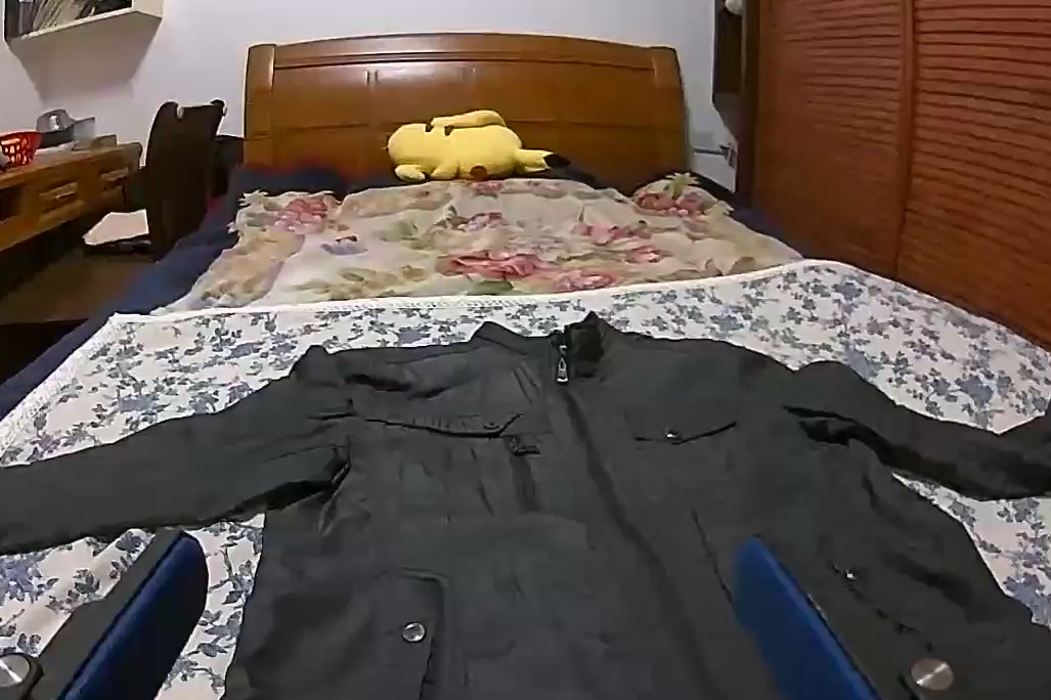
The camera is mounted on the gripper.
Input: Vertical direction only, in the image: which way is the wooden headboard @ (462,83) from the black jacket @ (534,597), up or down?
Output: Up
Input: Does the black jacket @ (534,597) have to move farther from or closer to the camera to get to the wooden headboard @ (462,83)?
Output: Farther
Input: Is the black jacket @ (534,597) farther from or closer to the camera than the yellow plush toy @ (462,144)? State which.
Output: Closer
Input: In the frame, which way do you look from the black jacket @ (534,597) to find the yellow plush toy @ (462,144): down or up?
Output: Up
